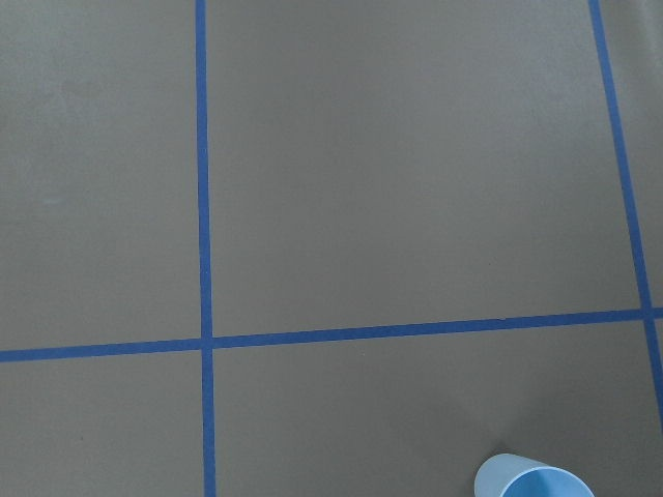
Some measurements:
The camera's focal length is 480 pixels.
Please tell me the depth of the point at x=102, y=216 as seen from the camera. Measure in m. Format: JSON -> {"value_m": 0.455}
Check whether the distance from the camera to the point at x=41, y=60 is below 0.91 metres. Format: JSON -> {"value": true}
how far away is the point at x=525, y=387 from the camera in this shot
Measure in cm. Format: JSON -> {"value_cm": 43.2}
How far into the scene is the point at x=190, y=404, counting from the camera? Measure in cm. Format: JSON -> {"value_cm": 42.8}
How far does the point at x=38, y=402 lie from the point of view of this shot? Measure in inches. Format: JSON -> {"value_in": 16.8}
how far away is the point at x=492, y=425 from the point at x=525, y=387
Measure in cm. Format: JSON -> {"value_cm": 4.5}
